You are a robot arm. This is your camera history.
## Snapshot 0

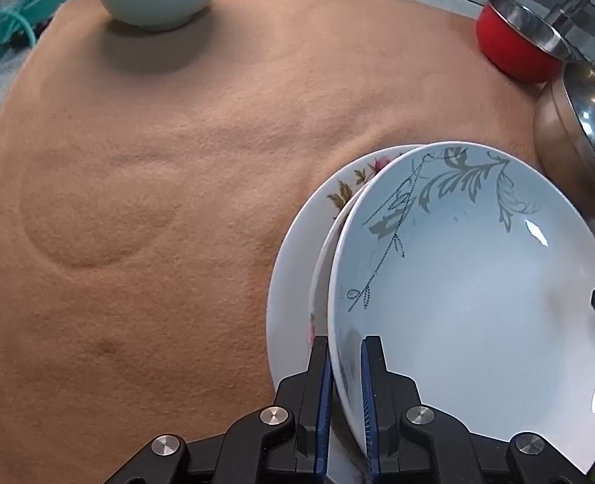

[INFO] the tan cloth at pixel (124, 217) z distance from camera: 0.165 metres
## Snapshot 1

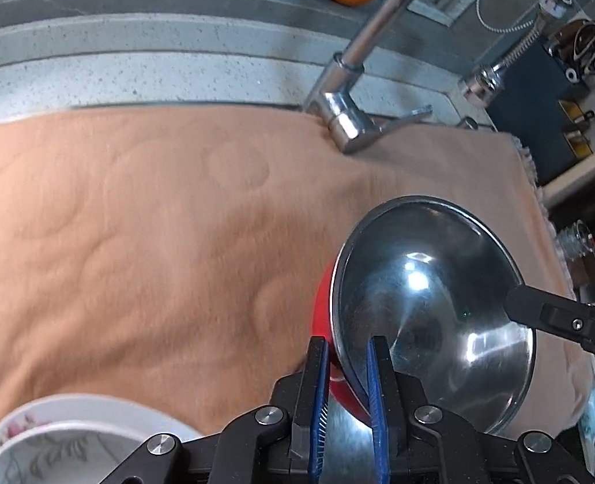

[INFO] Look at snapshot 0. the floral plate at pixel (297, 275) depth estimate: 0.137 metres
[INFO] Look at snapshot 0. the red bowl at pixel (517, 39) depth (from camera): 0.221 metres
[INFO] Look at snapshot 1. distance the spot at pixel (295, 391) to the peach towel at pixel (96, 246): 0.187 metres
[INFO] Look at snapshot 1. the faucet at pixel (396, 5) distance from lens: 0.232 metres
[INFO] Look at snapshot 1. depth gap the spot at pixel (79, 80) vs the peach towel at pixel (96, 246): 0.085 metres
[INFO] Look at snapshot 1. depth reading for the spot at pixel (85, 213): 0.216 metres
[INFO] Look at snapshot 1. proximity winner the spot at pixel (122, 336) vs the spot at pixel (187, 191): the spot at pixel (122, 336)
